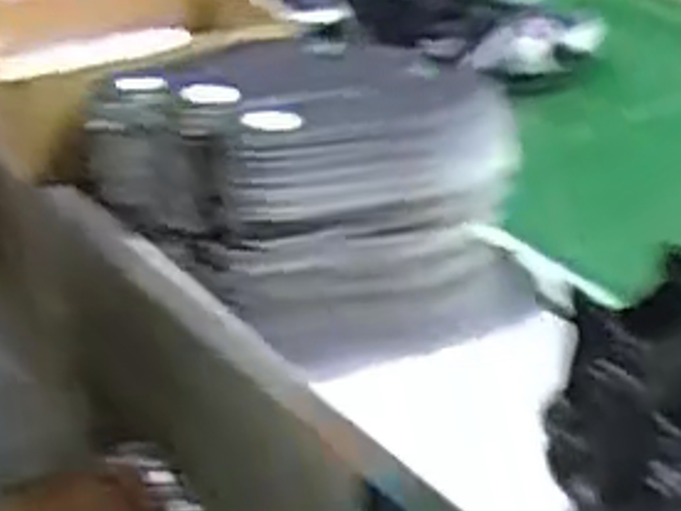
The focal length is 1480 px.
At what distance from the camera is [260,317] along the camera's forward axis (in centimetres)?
103.6

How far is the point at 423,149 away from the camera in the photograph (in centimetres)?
105.3

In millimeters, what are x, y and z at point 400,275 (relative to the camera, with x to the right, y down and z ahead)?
(42, 14, 1032)

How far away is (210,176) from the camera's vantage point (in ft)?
3.363

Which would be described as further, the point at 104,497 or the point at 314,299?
the point at 104,497

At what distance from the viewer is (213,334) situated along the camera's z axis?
3.480ft

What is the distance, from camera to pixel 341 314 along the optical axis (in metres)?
1.036

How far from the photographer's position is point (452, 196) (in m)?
1.046

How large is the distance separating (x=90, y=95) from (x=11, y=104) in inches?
3.46

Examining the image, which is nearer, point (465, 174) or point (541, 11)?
point (465, 174)

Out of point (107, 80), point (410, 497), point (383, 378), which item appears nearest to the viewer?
point (410, 497)

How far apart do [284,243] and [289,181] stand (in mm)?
42

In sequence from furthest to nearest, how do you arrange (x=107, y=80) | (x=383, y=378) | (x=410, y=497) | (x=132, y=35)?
(x=132, y=35) > (x=107, y=80) > (x=383, y=378) > (x=410, y=497)

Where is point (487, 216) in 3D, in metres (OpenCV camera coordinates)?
(0.106, -0.028, 1.066)

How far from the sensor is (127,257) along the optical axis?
45.34 inches

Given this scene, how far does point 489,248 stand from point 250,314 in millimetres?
179

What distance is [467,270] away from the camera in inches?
41.74

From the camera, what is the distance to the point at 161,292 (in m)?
1.124

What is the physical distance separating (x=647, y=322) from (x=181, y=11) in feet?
2.050

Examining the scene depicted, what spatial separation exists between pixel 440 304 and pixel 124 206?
0.886 feet

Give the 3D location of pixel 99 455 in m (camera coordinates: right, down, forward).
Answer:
(-0.218, 0.181, 1.344)

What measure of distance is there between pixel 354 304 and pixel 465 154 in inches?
5.34

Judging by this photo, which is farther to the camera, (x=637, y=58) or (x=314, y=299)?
(x=637, y=58)
